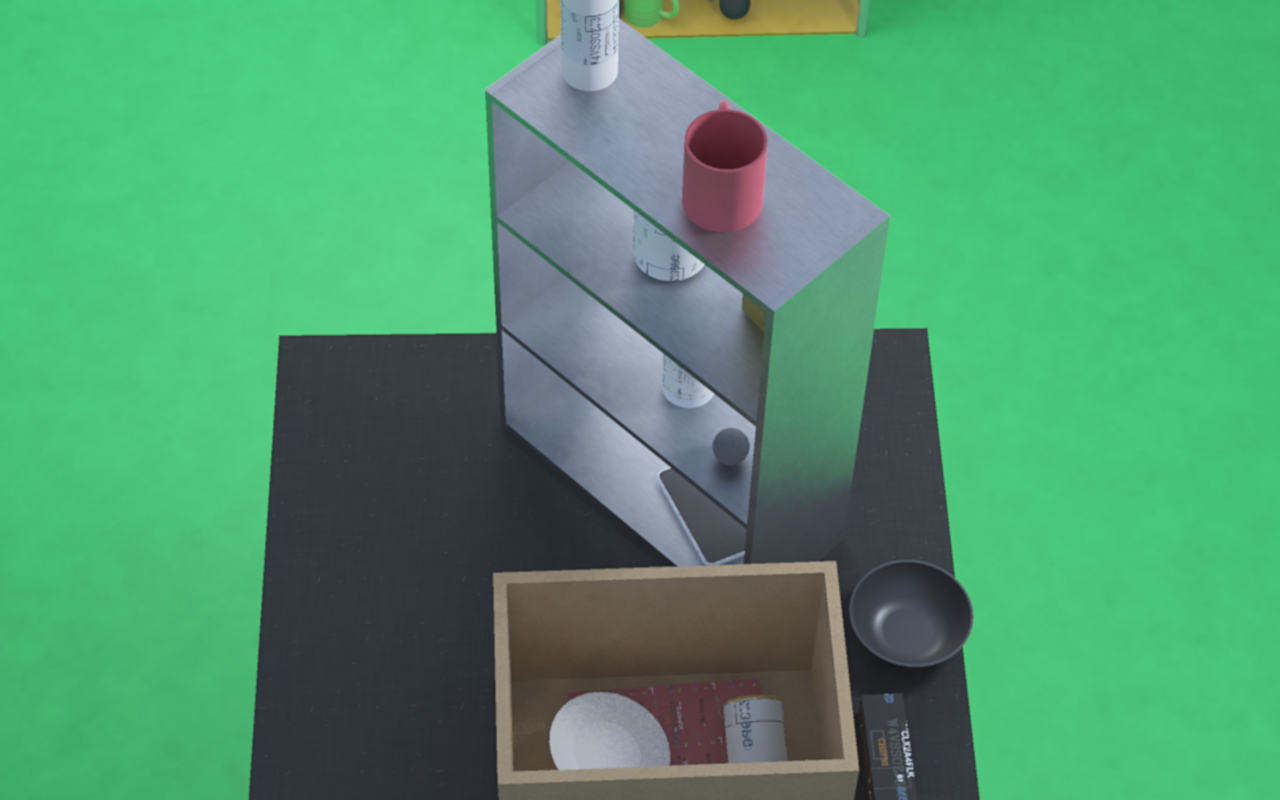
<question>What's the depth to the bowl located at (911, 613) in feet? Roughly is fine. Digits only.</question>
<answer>10</answer>
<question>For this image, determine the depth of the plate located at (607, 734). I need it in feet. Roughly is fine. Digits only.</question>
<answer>10</answer>
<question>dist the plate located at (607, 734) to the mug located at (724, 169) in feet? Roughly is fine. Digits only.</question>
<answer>2</answer>
